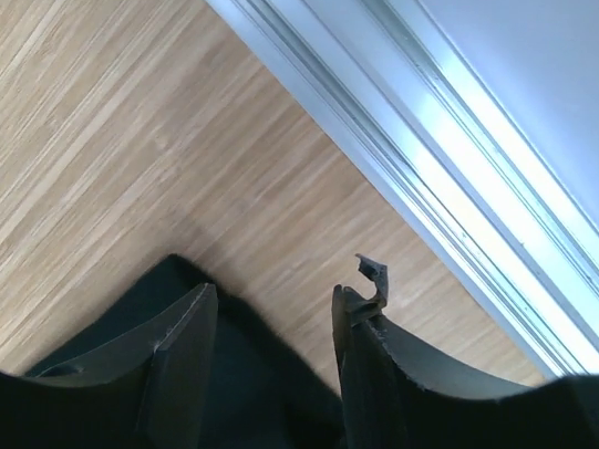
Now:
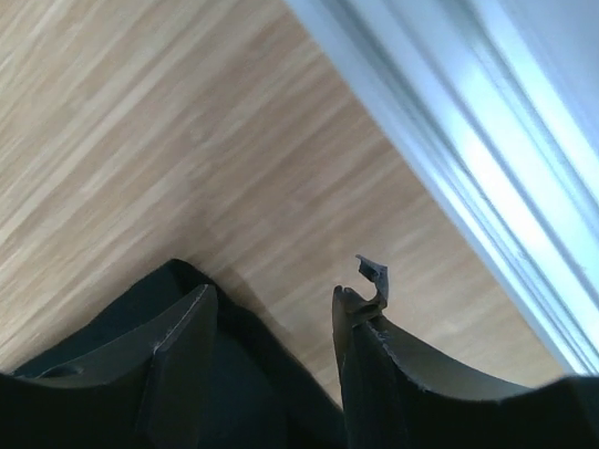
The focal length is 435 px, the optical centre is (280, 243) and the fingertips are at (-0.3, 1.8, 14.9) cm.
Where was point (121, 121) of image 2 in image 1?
[94, 136]
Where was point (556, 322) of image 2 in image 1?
[498, 290]
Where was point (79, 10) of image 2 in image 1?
[51, 43]
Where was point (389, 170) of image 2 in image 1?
[331, 162]
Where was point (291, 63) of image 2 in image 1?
[238, 76]
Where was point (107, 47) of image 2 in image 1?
[79, 72]
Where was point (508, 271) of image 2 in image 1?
[448, 246]
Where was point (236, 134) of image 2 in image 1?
[195, 140]
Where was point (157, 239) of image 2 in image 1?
[134, 239]
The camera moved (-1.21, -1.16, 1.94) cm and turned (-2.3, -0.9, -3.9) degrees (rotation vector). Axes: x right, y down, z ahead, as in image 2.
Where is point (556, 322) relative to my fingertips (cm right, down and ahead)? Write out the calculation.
In image 1: (498, 290)
Lens distortion: small
Without the rotation = (498, 290) rotated by (2.3, 0.9, 3.9) degrees = (503, 288)
Parallax in x = 503 - 556 = -53 px
Pixels from centre = 503 - 280 = 223 px
Depth = (focal length * move right - pixels from centre * move ahead) / parallax = (435 * (-1.21) - 223 * 1.94) / (-53) = (-526.35 - 432.62) / (-53) = -958.97 / (-53) = 18.1 cm
Right of the camera = (x - centre x) * depth / focal length = (556 - 280) * 18.1 / 435 = 11.5 cm
Down from the camera = (y - centre y) * depth / focal length = (322 - 243) * 18.1 / 435 = 3.3 cm
From the fingertips = (right, down, depth) - fingertips = (11.5, 3.3, 18.1) - (-0.3, 1.8, 14.9) = (11.8, 1.5, 3.2) cm
Between the fingers? no
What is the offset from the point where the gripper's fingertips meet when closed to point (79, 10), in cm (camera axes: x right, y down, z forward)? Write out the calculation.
In image 1: (51, 43)
Lens distortion: small
Without the rotation = (51, 43) rotated by (2.3, 0.9, 3.9) degrees = (70, 8)
Parallax in x = 70 - 79 = -9 px, too small to triangulate
Depth: about 13.6 cm
Right of the camera: about -6.4 cm
Down from the camera: about -7.4 cm
From the fingertips = (right, down, depth) - fingertips = (-6.4, -7.4, 13.6) - (-0.3, 1.8, 14.9) = (-6.1, -9.2, -1.3) cm
Between the fingers? no
